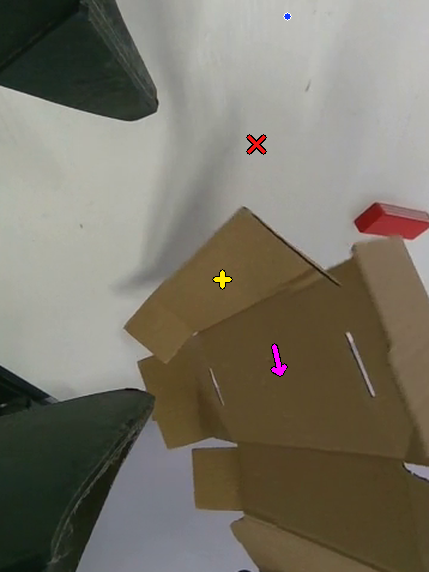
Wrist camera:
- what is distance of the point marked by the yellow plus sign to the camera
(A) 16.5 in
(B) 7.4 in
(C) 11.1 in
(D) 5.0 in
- C
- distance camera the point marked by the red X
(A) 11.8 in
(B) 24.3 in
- A
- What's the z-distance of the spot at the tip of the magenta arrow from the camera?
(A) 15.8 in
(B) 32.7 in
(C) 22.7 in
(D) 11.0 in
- D
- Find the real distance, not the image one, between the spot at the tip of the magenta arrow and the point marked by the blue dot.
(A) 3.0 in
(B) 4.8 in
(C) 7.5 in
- C
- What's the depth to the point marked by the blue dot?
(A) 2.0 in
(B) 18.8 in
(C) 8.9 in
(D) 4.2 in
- C
